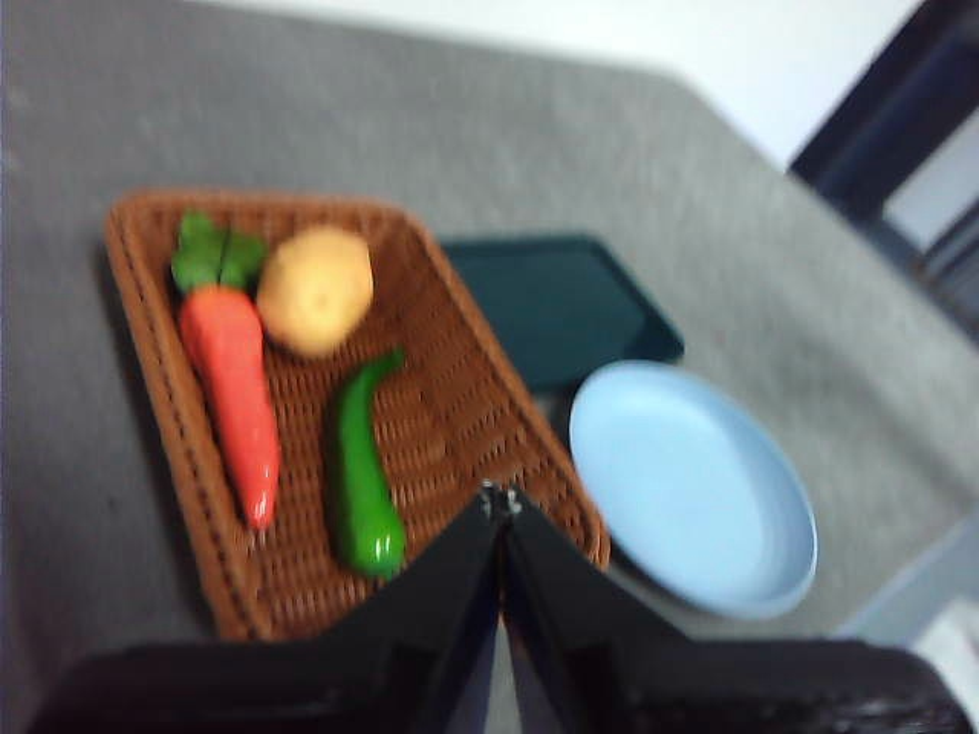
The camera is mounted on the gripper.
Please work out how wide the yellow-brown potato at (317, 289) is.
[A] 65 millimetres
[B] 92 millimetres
A
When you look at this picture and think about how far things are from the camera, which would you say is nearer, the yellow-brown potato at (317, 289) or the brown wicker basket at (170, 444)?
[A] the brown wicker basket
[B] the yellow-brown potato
A
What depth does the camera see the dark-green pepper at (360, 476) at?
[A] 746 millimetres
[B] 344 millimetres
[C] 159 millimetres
B
